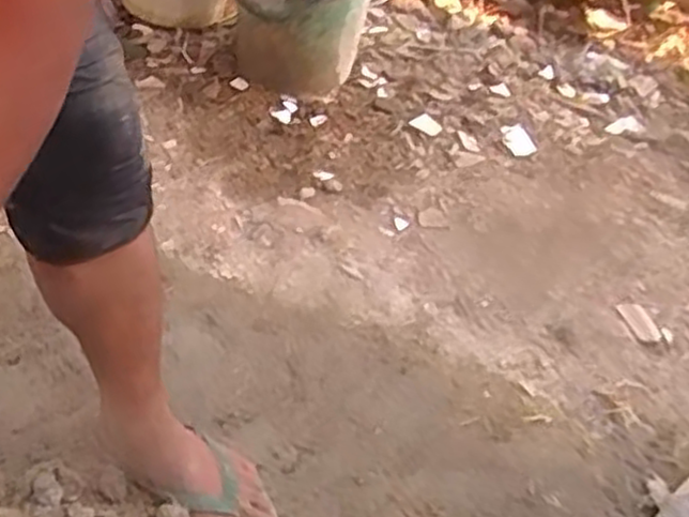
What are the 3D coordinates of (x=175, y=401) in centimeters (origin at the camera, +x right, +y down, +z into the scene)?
(-22.4, 19.0, 102.9)

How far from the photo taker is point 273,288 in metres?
1.245

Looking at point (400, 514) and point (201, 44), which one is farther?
point (201, 44)

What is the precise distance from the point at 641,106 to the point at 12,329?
1397 millimetres

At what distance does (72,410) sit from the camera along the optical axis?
99.9cm

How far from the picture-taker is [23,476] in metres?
0.898

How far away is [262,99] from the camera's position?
64.52 inches

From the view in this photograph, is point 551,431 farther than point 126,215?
Yes

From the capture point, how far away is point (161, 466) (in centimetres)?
87.1

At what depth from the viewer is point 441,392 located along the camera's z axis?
3.748ft

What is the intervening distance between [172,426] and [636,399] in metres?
0.663

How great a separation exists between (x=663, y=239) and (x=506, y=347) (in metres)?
0.454

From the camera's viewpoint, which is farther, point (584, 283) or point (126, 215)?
point (584, 283)

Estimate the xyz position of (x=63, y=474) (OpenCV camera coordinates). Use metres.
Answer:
(-0.331, 0.257, 0.896)

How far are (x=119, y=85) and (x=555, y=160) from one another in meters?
1.213

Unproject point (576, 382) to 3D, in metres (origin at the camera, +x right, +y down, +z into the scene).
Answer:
(0.313, 0.172, 1.208)

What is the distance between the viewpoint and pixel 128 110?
1.992 ft

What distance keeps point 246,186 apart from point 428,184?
347mm

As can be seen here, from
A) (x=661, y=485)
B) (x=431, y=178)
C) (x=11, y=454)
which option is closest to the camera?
(x=11, y=454)

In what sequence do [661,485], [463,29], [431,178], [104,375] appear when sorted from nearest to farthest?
[104,375] < [661,485] < [431,178] < [463,29]

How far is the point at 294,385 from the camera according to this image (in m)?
1.095

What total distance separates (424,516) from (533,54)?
48.97 inches

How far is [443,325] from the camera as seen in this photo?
4.055 feet
